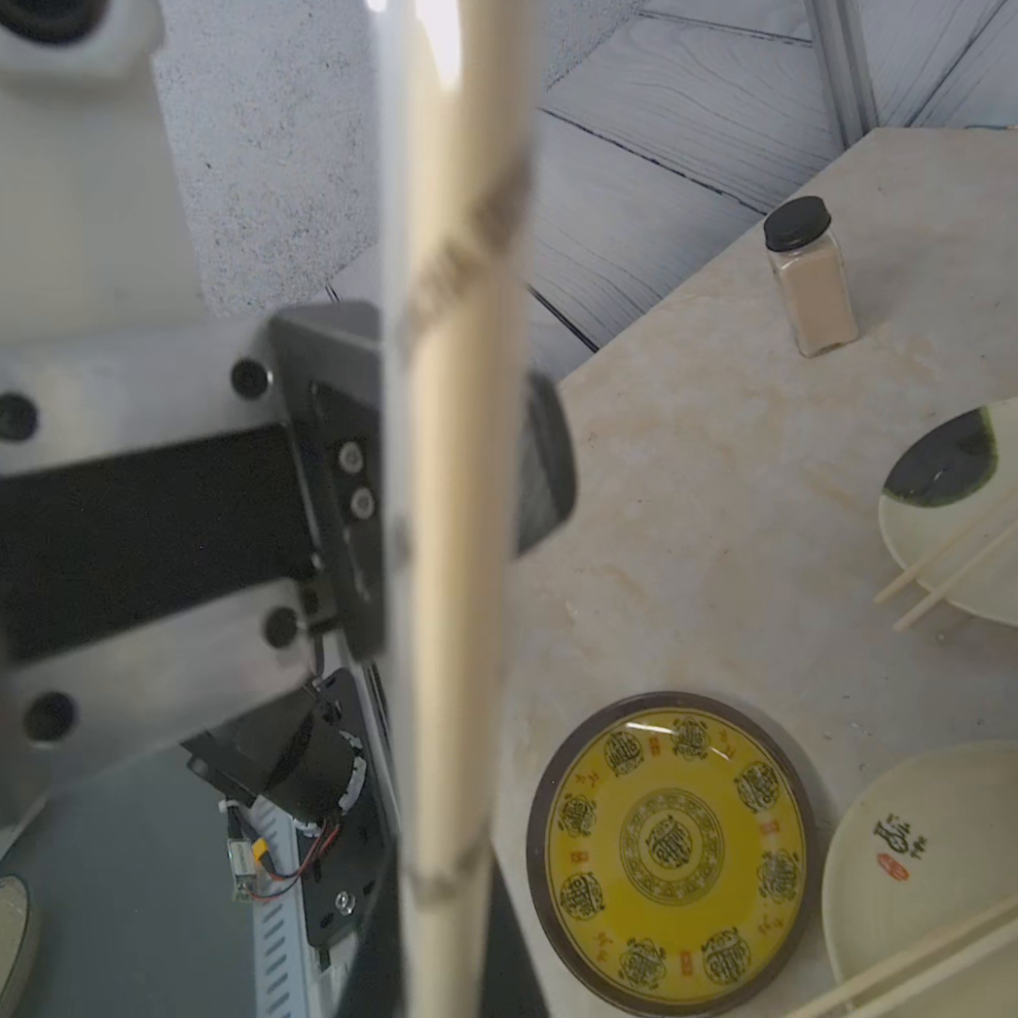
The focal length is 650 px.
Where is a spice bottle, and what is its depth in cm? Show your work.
Location: (803, 249)
Edges: (789, 201), (833, 347)
Span in the image = sqrt((833 - 789)^2 + (347 - 201)^2) = 152 px
Actual span ≈ 11.0 cm
Depth = focal length * actual span / span in the image = 650 * 11.0 / 152 = 47.0 cm
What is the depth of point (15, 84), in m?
0.101
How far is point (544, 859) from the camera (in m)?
0.364
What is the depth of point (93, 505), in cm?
10.7
